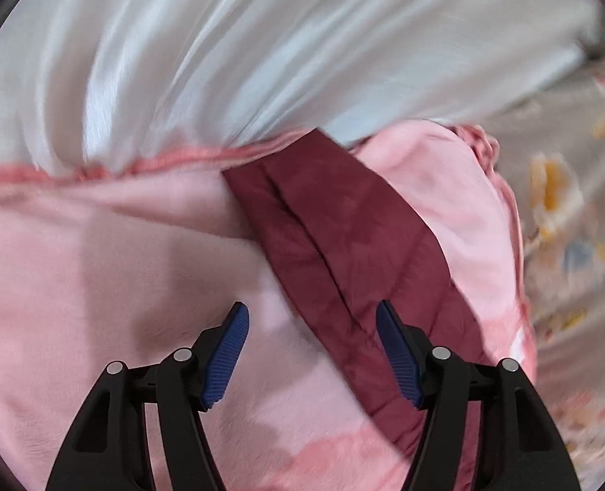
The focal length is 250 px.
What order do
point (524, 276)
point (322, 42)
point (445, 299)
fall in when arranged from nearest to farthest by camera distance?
1. point (322, 42)
2. point (445, 299)
3. point (524, 276)

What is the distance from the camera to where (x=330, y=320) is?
136mm

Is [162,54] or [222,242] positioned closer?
[162,54]

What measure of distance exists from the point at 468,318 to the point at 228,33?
0.290 meters

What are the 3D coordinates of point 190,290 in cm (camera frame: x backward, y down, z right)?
(-11.0, 2.2, -5.3)

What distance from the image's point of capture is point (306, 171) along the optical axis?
15.1 cm

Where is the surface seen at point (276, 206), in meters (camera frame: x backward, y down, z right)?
(-0.140, -0.022, -0.015)

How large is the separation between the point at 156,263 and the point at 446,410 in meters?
0.126

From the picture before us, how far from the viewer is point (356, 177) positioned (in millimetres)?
167

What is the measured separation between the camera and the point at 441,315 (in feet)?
0.606

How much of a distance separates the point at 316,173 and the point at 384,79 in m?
0.104

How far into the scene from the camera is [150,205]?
11.2 cm

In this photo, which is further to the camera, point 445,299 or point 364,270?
point 445,299

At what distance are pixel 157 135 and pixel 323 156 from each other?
0.106 metres

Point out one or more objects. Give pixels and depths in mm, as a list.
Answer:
- pale silky cloth (229, 54): 97 mm
- pink blanket (106, 267): 91 mm

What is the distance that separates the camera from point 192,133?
13.1 cm

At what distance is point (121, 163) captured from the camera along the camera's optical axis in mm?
108

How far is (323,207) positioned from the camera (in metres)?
0.147
